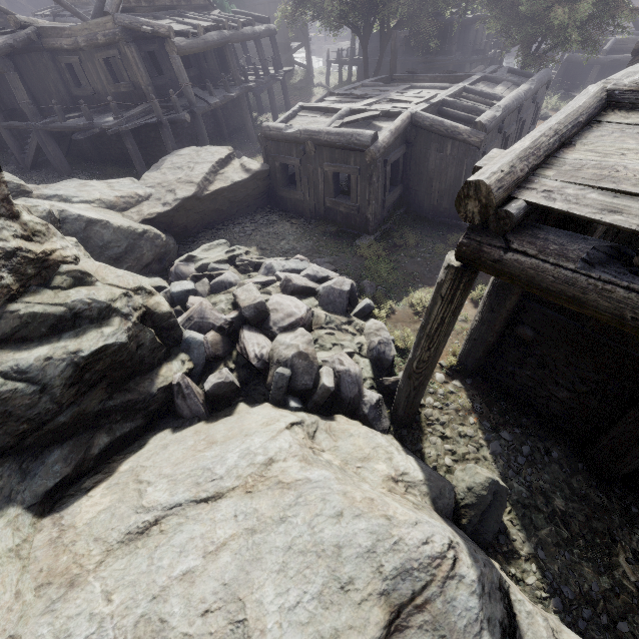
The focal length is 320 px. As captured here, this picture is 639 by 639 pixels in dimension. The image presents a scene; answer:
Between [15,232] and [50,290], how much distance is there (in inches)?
35.1

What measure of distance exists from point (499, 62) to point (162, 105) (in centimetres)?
3055

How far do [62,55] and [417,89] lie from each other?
16.1 meters

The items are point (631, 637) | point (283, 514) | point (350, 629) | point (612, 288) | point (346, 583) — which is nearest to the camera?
point (612, 288)

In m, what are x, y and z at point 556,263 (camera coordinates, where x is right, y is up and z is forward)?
(2.06, 0.48, 2.79)

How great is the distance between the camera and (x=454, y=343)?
292 inches

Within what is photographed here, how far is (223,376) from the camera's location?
18.3 ft

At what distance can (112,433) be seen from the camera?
491cm

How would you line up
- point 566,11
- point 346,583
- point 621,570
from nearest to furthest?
point 346,583 < point 621,570 < point 566,11

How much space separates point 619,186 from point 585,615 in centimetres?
519

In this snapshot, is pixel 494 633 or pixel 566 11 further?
pixel 566 11

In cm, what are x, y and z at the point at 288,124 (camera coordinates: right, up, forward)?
(-103, 656, 1081)

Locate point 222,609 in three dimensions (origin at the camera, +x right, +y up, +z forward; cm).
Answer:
(-90, -270, 298)

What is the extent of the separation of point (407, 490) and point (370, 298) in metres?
5.04

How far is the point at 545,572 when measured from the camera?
4459 mm

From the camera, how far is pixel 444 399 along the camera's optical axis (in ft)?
21.0

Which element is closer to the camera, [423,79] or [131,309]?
[131,309]

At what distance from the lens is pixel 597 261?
2691 mm

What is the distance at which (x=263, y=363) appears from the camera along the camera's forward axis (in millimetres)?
5906

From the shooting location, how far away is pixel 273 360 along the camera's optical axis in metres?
5.90

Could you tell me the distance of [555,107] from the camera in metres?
23.5

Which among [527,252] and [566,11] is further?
[566,11]

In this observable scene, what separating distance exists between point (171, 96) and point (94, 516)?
15.2 metres
